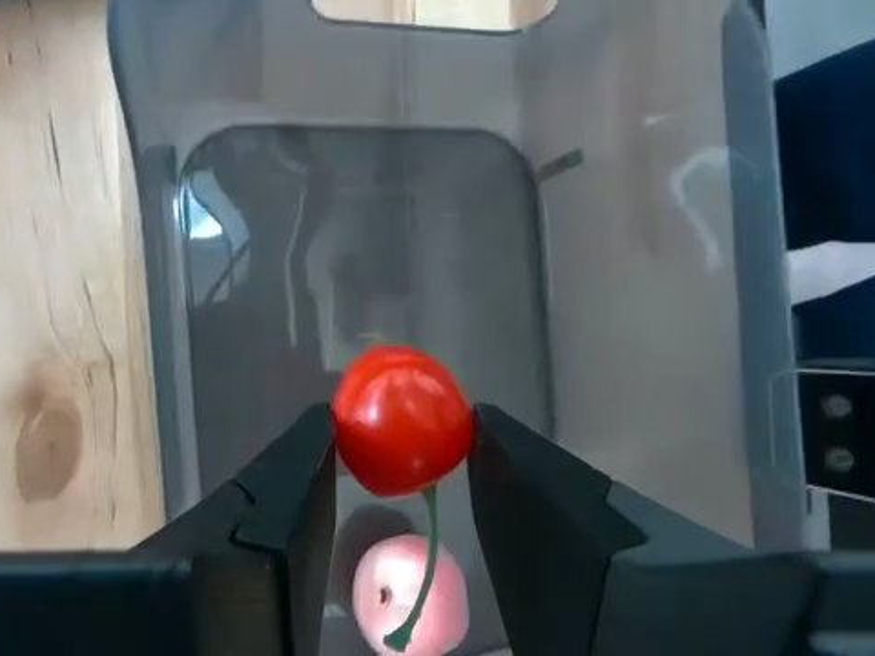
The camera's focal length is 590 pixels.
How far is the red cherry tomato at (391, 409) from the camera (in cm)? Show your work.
Actual span ≈ 2.4 cm
Edges: (360, 358), (436, 480)
Apparent span = √((436 − 360)² + (480 − 358)²) = 144 px
Depth = focal length × actual span ÷ apparent span = 590 × 2.4 ÷ 144 = 9.8 cm
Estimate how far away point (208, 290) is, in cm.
18.2
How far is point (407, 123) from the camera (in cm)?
20.0
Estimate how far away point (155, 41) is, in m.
0.181
